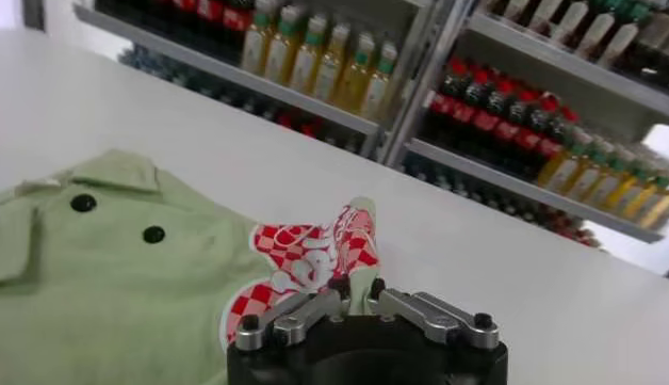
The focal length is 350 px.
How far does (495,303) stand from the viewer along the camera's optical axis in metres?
0.378

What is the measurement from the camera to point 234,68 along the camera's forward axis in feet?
3.175

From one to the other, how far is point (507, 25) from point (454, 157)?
366mm

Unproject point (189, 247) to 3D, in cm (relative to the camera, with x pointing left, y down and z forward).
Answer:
(12.1, 4.6, 29.0)

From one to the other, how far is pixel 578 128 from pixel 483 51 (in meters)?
0.398

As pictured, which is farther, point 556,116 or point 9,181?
point 556,116

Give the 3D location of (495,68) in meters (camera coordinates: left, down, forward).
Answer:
(-0.561, -0.428, 1.223)

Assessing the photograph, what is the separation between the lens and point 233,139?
0.470 m

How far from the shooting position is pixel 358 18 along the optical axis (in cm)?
119.2

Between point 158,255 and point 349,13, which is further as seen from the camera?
point 349,13

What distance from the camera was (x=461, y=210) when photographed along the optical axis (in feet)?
1.778

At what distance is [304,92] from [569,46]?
0.733m

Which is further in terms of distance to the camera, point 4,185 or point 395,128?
point 395,128

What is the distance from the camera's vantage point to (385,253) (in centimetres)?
38.1

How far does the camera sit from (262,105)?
3.988 feet

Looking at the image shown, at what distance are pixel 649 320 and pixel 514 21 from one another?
0.775m

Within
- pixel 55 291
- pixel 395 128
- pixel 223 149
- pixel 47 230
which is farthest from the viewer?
pixel 395 128

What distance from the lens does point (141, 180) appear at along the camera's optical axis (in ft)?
1.097

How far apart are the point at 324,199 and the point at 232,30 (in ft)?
2.423

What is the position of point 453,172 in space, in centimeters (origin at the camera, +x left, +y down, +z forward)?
(-42.4, -7.2, 125.8)

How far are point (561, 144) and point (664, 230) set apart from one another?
1.550 ft

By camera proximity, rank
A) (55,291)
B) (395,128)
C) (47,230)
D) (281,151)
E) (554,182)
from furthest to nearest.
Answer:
1. (554,182)
2. (395,128)
3. (281,151)
4. (47,230)
5. (55,291)

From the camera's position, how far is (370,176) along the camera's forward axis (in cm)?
52.3
